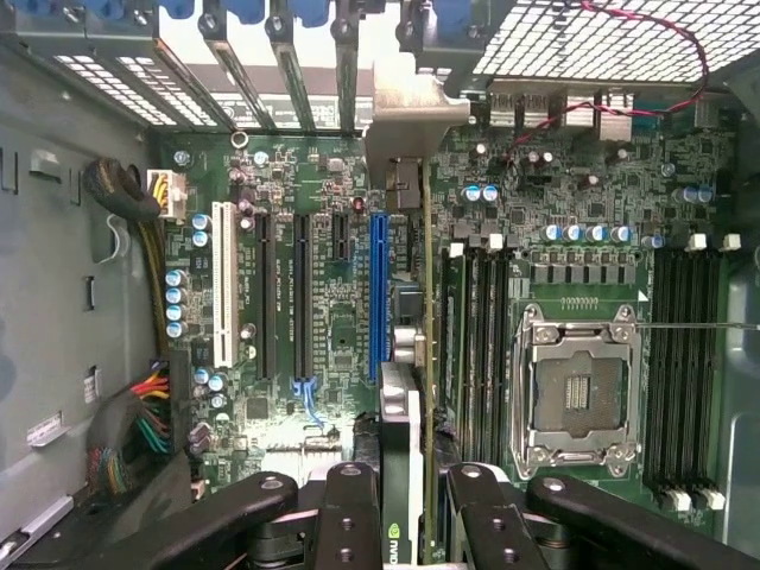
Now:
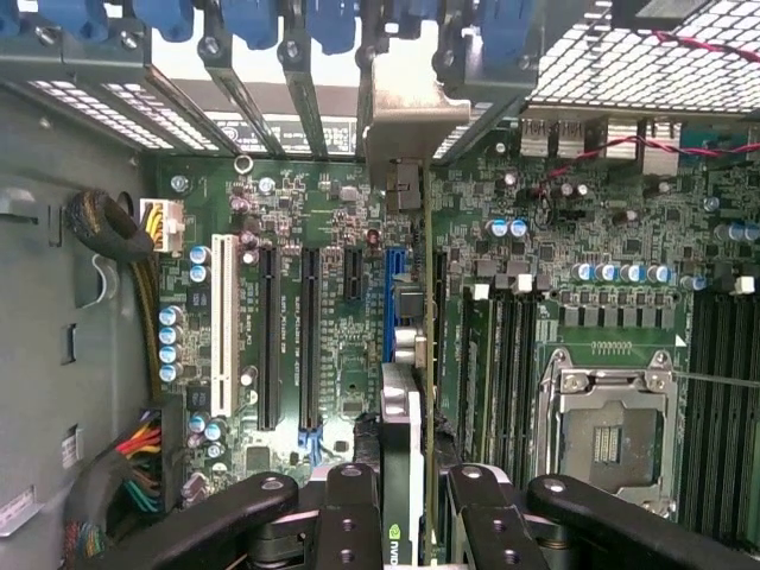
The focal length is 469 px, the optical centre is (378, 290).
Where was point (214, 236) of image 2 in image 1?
[214, 204]
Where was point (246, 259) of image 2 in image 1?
[243, 224]
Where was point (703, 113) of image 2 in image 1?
[652, 83]
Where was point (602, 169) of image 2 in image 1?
[567, 139]
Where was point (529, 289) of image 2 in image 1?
[500, 246]
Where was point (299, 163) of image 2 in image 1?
[290, 138]
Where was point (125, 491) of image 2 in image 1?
[138, 429]
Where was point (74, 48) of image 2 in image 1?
[95, 24]
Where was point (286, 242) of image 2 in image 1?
[280, 210]
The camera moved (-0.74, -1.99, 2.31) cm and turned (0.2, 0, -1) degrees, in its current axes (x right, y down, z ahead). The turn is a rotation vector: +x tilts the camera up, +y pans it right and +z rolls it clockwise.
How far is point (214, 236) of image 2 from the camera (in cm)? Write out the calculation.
Same point in image 1: (214, 204)
Lens distortion: small
Corrected for the turn = (214, 204) rotated by (-0.2, 0, 1) degrees = (216, 203)
Parallax in y = 203 - 236 = -33 px
Pixels from centre = 203 - 290 = -87 px
Depth = (focal length * move down - pixels from centre * move ahead) / parallax = (469 * (-1.99) - (-87) * 2.31) / (-33) = (-933.31 - (-200.97)) / (-33) = -732.34 / (-33) = 22.2 cm
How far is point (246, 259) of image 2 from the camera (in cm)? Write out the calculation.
Same point in image 1: (243, 224)
Lens distortion: small
Corrected for the turn = (243, 224) rotated by (-0.2, 0, 1) degrees = (244, 223)
Parallax in y = 223 - 259 = -36 px
Pixels from centre = 223 - 290 = -67 px
Depth = (focal length * move down - pixels from centre * move ahead) / parallax = (469 * (-1.99) - (-67) * 2.31) / (-36) = (-933.31 - (-154.77)) / (-36) = -778.54 / (-36) = 21.6 cm
